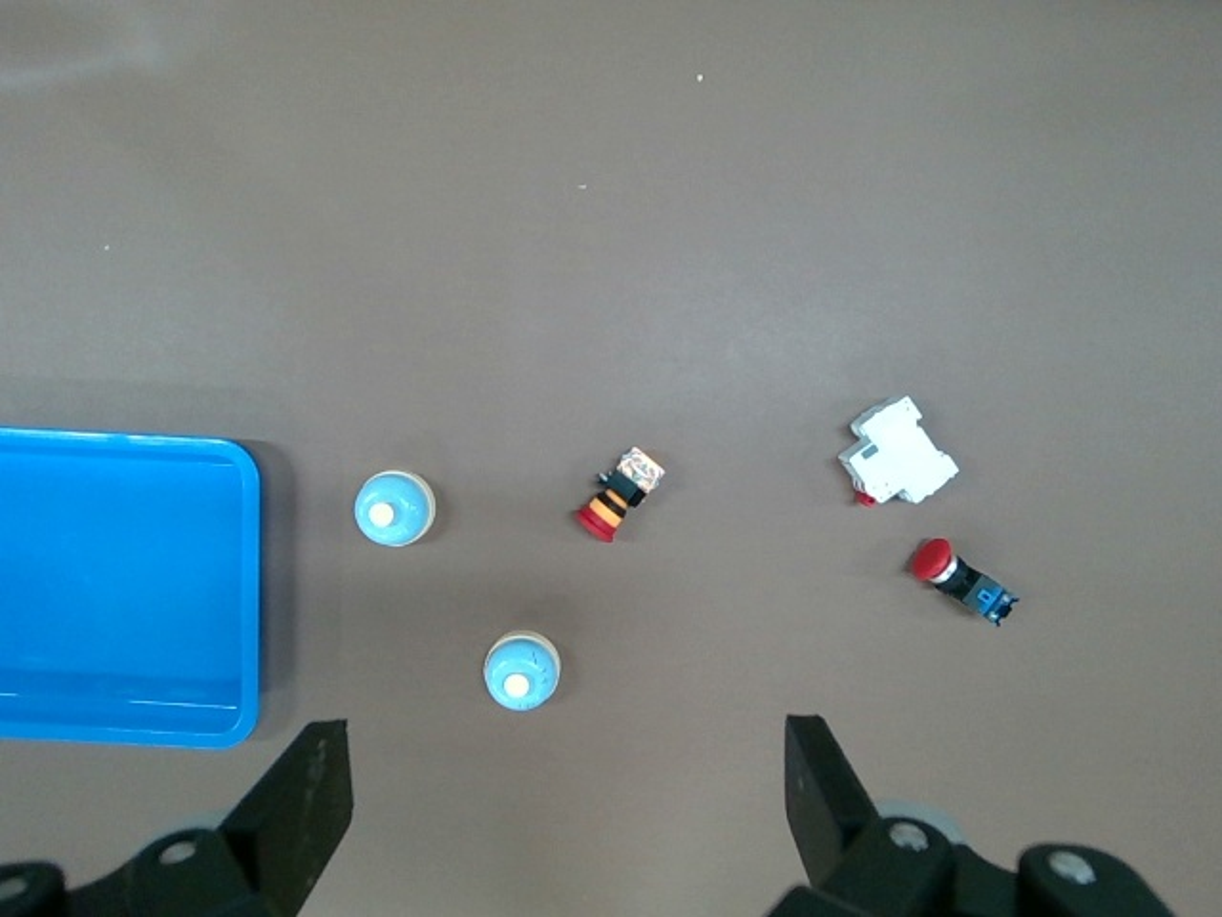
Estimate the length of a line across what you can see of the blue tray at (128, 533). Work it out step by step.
Actual size ~ 26.0 cm
Edge pixels: (129, 436), (129, 742)
Size in the image = 742 - 436 = 306 px
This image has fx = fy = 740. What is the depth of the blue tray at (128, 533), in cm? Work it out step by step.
Depth = focal length * actual size / size in the image = 740 * 26.0 / 306 = 62.9 cm
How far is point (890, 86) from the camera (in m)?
0.587
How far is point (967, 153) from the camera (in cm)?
58.9
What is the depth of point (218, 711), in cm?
63.3
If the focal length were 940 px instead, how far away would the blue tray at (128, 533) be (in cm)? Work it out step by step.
Depth = focal length * actual size / size in the image = 940 * 26.0 / 306 = 79.9 cm
